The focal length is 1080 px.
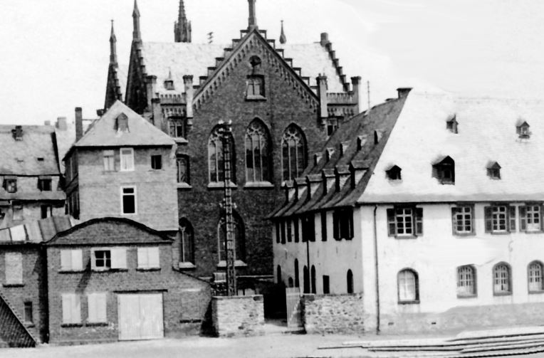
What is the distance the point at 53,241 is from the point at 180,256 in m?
21.9

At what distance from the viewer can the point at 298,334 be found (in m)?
56.8

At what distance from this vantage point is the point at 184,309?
190 feet

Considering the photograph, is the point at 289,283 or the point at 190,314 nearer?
the point at 190,314

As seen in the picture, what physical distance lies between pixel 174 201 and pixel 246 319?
13647 mm

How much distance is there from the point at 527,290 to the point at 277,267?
22.6 metres

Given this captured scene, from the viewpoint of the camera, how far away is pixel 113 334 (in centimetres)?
5703

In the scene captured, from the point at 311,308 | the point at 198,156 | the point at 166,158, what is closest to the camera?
the point at 311,308

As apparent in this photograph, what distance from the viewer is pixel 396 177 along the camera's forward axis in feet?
197

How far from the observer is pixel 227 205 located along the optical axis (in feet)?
199

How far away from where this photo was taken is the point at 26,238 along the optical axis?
5794 centimetres

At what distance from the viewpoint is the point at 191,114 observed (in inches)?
3125

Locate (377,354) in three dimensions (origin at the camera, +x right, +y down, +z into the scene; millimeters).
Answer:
(4721, 7852, 48312)

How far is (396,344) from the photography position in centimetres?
5038

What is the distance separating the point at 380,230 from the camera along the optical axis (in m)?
58.7

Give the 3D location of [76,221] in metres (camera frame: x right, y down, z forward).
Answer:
(-11.76, 2.57, 65.12)

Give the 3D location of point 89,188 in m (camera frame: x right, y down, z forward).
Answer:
(-11.28, 0.57, 66.81)

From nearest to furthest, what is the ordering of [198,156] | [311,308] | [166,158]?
[311,308], [166,158], [198,156]

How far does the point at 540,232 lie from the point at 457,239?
5.44 metres

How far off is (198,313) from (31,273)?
29.9ft

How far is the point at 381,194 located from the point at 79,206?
20.0 m

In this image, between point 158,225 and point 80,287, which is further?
point 158,225

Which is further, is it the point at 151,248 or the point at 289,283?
the point at 289,283
